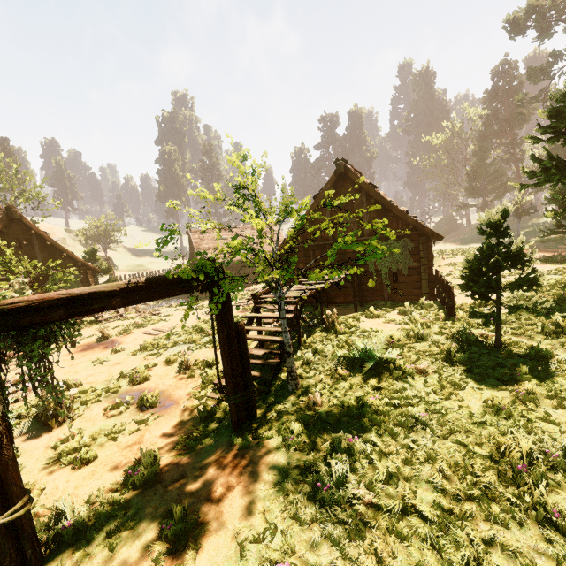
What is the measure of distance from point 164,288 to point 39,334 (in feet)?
5.81

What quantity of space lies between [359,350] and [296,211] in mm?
4210

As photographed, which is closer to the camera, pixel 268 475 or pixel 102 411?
pixel 268 475

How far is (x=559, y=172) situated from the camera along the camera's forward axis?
9.55 metres

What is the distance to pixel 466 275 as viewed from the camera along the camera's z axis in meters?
7.57

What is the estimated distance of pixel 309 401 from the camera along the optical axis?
6145 mm

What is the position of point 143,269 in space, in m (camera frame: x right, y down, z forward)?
(-28.29, -2.78, 57.47)

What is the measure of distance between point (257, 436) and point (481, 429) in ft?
13.0

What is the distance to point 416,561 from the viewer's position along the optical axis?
3.12 meters

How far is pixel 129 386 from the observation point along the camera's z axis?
9055 millimetres

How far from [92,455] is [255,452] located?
356 cm

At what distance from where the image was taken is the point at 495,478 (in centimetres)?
389

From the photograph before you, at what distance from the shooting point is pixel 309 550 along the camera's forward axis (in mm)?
3354

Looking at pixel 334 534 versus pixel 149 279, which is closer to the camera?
pixel 334 534

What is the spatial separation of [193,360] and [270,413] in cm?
523

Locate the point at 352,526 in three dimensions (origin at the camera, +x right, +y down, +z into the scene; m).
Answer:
(0.86, 3.01, 3.50)

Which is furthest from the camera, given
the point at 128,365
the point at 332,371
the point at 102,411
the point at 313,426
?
the point at 128,365

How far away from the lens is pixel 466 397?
18.6 ft

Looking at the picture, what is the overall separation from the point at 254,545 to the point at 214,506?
989 mm

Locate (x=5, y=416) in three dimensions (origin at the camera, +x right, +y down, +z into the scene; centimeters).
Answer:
(-364, 176, 372)

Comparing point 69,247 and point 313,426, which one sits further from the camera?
point 69,247

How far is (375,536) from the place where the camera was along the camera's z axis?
3344 millimetres

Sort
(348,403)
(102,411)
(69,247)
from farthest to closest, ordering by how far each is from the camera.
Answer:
(69,247)
(102,411)
(348,403)
